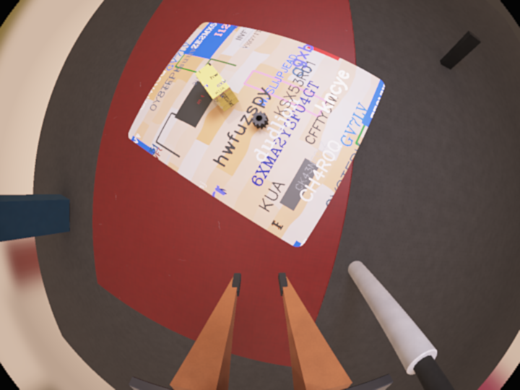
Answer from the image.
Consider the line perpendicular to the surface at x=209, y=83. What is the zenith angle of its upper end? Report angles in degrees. about 0°
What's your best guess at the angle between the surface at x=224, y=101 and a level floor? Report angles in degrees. about 90°
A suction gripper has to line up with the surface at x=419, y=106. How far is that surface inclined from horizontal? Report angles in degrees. about 0°
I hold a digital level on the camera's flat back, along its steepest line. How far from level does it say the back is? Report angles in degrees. about 10°
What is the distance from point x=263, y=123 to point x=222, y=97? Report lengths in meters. about 0.075 meters
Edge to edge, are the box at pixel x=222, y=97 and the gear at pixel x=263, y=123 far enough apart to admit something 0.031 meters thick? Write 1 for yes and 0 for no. 1
